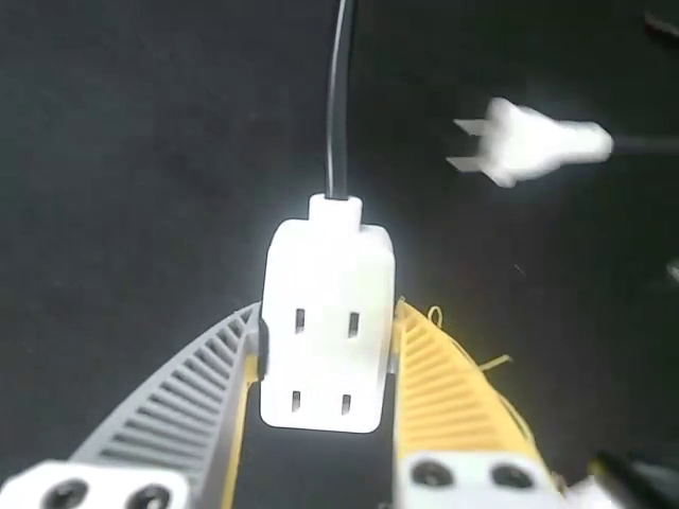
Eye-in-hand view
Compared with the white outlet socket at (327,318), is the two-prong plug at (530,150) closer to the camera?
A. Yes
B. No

B.

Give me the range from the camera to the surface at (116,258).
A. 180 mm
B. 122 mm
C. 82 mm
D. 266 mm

A.

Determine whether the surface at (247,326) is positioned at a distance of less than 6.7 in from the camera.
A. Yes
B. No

A.

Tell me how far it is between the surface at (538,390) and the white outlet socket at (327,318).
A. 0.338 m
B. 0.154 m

B.

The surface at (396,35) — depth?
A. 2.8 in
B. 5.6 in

B.

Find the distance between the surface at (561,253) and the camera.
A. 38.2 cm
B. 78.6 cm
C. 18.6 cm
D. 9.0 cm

C.

